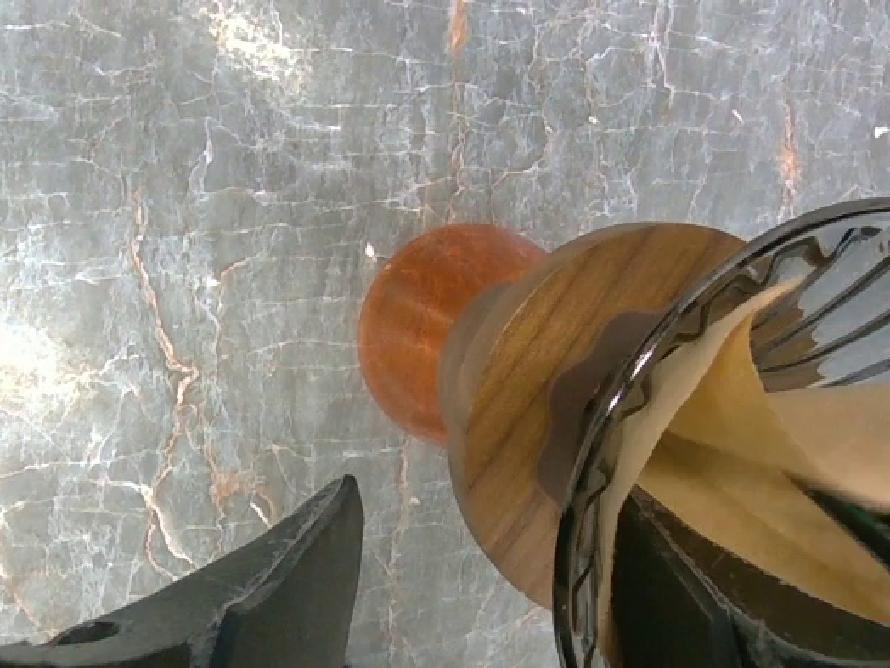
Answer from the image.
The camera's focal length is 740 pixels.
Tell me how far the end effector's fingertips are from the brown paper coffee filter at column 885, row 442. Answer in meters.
0.074 meters
